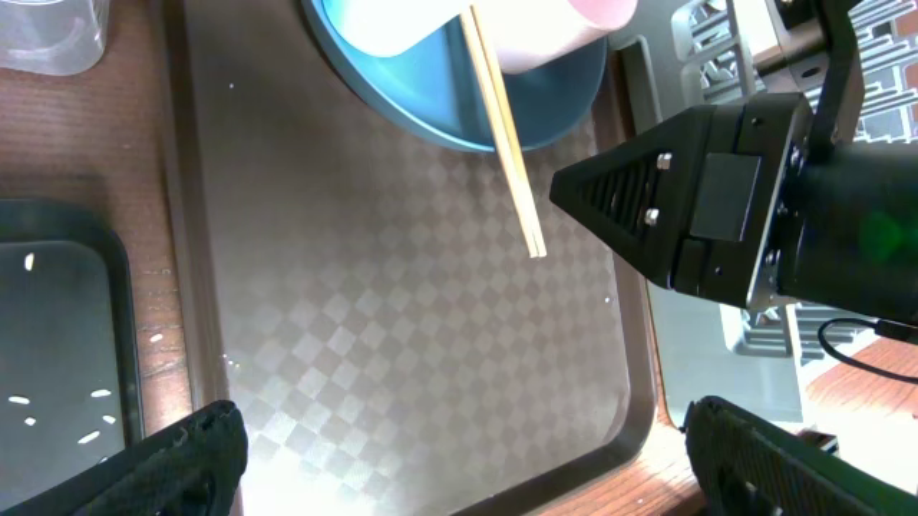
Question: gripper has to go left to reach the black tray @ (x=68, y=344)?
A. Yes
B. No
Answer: A

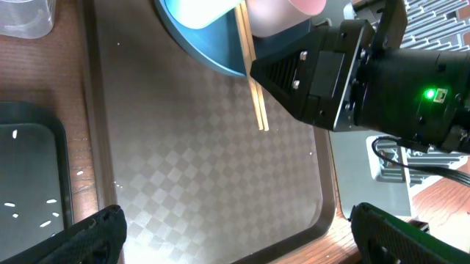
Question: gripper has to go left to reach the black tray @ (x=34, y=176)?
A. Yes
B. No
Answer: A

